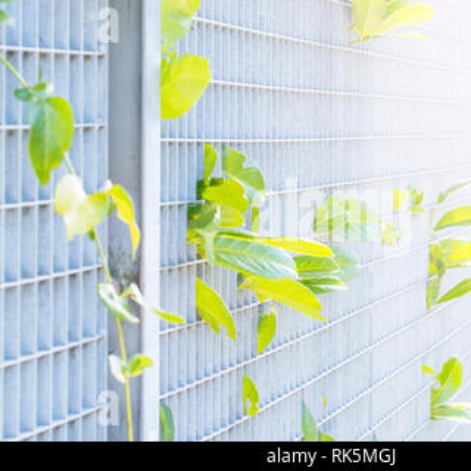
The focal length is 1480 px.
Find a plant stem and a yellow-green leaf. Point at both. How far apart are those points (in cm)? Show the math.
Plant stem: pixel (118, 326), depth: about 138.9 cm
Yellow-green leaf: pixel (49, 136), depth: about 127.4 cm
Gap in the image plane: about 17.6 cm
Depth gap = 138.9 - 127.4 = 11.5 cm
Distance = sqrt(gap in the image plane^2 + depth gap^2) = sqrt(17.6^2 + 11.5^2) = 21.0 cm
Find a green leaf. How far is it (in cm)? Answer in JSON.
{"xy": [249, 256], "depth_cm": 155.2}
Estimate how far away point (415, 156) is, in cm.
212.5
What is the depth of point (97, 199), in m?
1.321
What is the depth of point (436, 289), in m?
2.224
